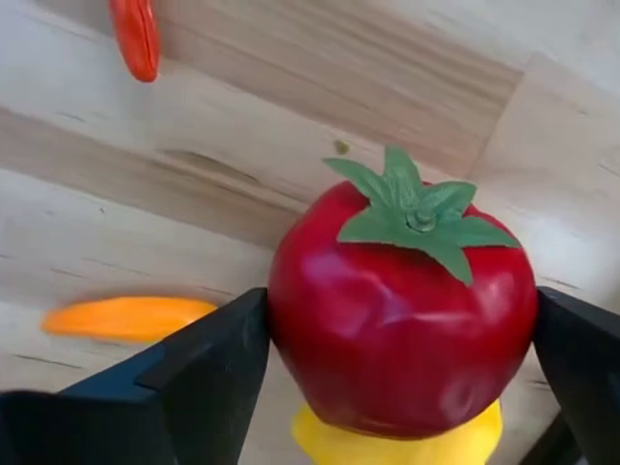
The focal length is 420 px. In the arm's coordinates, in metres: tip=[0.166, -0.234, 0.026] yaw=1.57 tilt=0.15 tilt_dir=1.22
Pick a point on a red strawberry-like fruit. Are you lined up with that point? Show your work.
Red strawberry-like fruit: at (402, 324)
Spot straight below the gripper: (408, 304)
Error right in the image ~ -0.007 m
Error up in the image ~ 0.010 m, ignoring height (the point only appears below the landing spot because of the viewpoint)
Image right, in the arm's axes = (cos(yaw), sin(yaw)) = (cos(1.57), sin(1.57)) = (0.001, 1.000)
Image up, in the arm's axes = (-sin(yaw), cos(yaw)) = (-1.000, 0.001)
Move = error right * image right + error up * image up = -0.007 * (0.001, 1.000) + 0.010 * (-1.000, 0.001) = (-0.010, -0.007) m
New position = tip + move = (0.166, -0.234) + (-0.010, -0.007) = (0.156, -0.241) m
Length of the move = sqrt((-0.010)**2 + (-0.007)**2) = 0.012 m
Lined up (within 0.02 m)? 0.012 < 0.02, so yes
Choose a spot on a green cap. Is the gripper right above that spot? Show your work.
Green cap: at (412, 213)
Spot straight below the gripper: (408, 304)
Error right in the image ~ -0.001 m
Error up in the image ~ 0.027 m
Image right, in the arm's axes = (cos(yaw), sin(yaw)) = (cos(1.57), sin(1.57)) = (0.001, 1.000)
Image up, in the arm's axes = (-sin(yaw), cos(yaw)) = (-1.000, 0.001)
Move = error right * image right + error up * image up = -0.001 * (0.001, 1.000) + 0.027 * (-1.000, 0.001) = (-0.027, -0.001) m
New position = tip + move = (0.166, -0.234) + (-0.027, -0.001) = (0.139, -0.235) m
Length of the move = sqrt((-0.027)**2 + (-0.001)**2) = 0.027 m
Lined up (within 0.02 m)? 0.027 >= 0.02, so no
